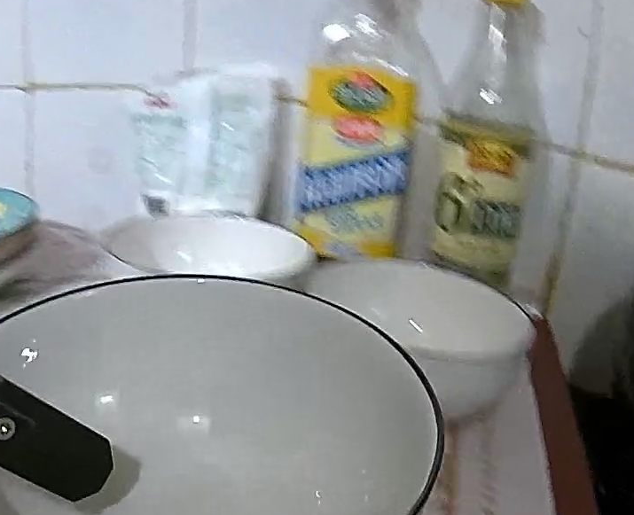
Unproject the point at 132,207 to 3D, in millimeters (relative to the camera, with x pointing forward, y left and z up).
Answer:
(551, 155, 45)

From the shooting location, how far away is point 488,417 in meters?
0.35

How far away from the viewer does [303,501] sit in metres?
0.15

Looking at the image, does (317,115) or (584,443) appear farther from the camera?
(317,115)

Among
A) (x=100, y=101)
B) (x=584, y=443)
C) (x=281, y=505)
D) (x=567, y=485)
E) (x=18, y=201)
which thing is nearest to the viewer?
(x=281, y=505)

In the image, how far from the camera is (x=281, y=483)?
6.21 inches

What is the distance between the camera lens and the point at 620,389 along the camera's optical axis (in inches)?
13.60

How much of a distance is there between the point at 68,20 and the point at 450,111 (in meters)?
0.32

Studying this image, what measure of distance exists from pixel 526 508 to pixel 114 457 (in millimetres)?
200

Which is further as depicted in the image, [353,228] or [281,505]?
[353,228]

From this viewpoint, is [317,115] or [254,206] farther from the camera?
[254,206]

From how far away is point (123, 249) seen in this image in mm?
378

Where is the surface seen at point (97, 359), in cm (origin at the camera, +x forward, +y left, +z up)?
(16.6, 5.8, -2.6)

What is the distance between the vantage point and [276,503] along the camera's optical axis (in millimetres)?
153

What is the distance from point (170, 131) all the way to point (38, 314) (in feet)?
1.14

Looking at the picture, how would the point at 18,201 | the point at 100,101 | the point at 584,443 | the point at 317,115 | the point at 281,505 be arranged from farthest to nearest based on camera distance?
the point at 100,101, the point at 18,201, the point at 317,115, the point at 584,443, the point at 281,505

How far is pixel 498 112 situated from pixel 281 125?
0.17 m

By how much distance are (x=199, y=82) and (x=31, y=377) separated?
372 millimetres

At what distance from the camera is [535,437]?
33.5 cm

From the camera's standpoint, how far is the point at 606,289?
489 millimetres

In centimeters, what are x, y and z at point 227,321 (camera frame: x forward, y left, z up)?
(17.4, 2.4, -1.7)

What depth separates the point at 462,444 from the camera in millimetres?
319
